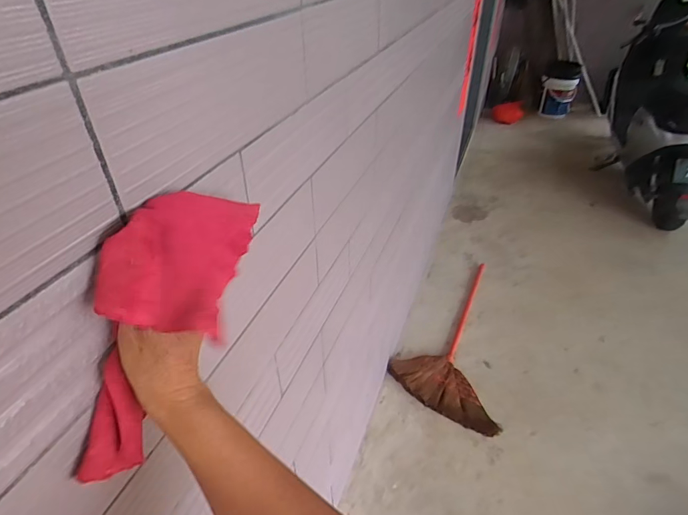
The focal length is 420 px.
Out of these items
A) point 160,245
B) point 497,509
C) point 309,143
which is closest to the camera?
point 160,245

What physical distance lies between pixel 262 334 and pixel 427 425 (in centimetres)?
107.5

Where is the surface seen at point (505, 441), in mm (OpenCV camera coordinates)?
(539, 614, 1391)

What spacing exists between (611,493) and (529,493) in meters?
0.209

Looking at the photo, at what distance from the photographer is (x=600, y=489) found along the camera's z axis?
3.814 feet

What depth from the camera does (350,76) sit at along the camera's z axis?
641mm

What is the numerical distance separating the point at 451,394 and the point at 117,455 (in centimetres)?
138.7

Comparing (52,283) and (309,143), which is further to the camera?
(309,143)

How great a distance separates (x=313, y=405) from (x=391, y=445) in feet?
2.350

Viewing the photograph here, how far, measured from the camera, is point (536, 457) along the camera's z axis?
4.542 ft

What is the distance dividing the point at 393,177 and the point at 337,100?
1.456ft

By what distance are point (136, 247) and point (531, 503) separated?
1325 millimetres

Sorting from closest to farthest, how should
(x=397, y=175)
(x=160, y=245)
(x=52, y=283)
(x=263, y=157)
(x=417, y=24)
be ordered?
1. (x=52, y=283)
2. (x=160, y=245)
3. (x=263, y=157)
4. (x=417, y=24)
5. (x=397, y=175)

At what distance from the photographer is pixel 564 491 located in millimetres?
1315

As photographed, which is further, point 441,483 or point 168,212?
point 441,483

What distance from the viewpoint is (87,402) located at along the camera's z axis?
29.6 centimetres

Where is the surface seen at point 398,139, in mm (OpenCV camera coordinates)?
(130, -284, 1002)

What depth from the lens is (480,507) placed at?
3.924 feet

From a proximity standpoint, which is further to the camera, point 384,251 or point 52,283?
point 384,251

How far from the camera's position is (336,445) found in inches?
42.73

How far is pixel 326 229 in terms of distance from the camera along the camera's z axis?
0.680m

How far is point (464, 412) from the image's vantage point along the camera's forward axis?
1476mm

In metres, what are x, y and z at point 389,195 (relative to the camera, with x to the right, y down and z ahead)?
(0.115, -0.155, 1.050)
